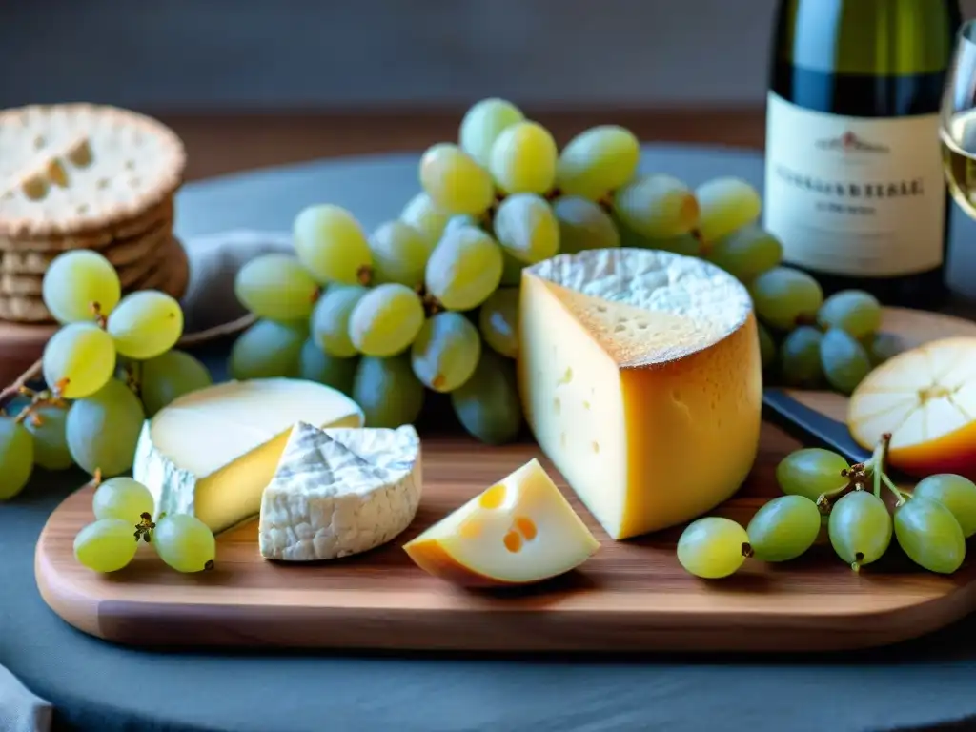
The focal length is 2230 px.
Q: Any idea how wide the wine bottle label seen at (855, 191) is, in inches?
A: ~3.1 in
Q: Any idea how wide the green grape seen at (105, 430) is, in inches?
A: ~1.0 in
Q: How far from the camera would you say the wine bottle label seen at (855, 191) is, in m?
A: ~0.878 m
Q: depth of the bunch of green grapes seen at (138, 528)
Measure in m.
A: ~0.736 m
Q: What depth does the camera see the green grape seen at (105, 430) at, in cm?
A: ~78.8 cm
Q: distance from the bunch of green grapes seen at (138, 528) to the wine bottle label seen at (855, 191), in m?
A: ~0.320 m
